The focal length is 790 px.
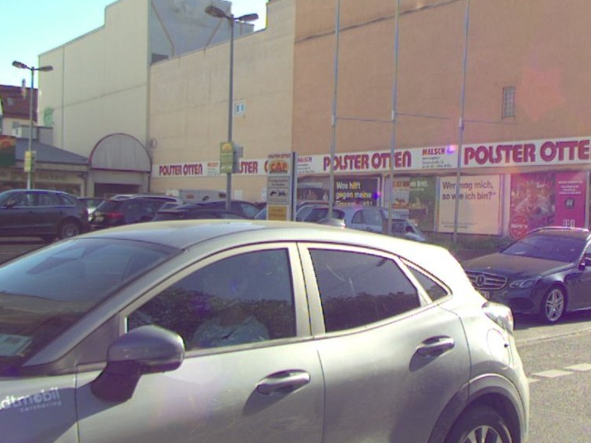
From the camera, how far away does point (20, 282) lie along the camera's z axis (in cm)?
365

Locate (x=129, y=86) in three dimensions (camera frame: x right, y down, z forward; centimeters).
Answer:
(-1403, -1090, 6628)

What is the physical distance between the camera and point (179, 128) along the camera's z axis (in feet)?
194

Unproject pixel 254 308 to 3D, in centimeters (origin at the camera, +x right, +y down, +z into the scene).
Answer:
(-18, 38, 351)

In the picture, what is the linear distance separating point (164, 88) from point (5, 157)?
13707 mm

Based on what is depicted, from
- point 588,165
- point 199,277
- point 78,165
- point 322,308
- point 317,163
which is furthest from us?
point 78,165

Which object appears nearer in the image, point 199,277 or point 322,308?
point 199,277

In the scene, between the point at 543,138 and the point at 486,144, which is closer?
the point at 543,138

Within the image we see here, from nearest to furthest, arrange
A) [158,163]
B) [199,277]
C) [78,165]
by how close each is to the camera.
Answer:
[199,277] < [78,165] < [158,163]

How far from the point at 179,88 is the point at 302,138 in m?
17.0

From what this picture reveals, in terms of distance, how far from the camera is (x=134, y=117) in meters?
65.5

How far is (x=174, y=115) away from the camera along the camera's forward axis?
5998cm

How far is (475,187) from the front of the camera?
34872mm

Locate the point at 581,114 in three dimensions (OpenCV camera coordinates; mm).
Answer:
(11321, -4076, 31166)

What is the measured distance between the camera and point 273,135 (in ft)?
160

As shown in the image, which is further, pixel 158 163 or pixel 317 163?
pixel 158 163

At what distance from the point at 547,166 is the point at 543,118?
193 centimetres

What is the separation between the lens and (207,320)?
3.84 m

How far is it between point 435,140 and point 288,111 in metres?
12.9

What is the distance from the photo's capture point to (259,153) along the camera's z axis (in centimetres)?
5024

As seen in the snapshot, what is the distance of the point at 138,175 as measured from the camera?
63241mm

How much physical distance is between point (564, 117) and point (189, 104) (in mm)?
32729

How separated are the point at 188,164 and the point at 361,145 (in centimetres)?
1997
